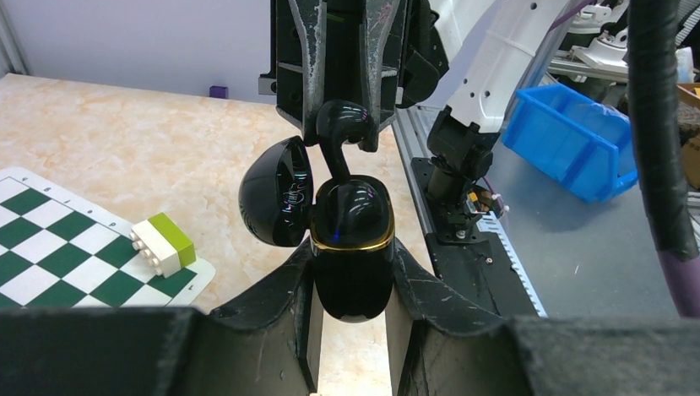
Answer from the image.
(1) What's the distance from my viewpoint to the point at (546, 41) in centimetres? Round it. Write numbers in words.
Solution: Seventy-six centimetres.
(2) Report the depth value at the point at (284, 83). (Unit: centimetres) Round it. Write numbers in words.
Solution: Nineteen centimetres.
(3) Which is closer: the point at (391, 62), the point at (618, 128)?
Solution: The point at (391, 62).
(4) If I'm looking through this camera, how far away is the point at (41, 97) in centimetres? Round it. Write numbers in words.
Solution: Sixty-two centimetres.
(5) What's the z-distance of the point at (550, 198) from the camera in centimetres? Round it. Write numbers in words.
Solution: Sixty-five centimetres.
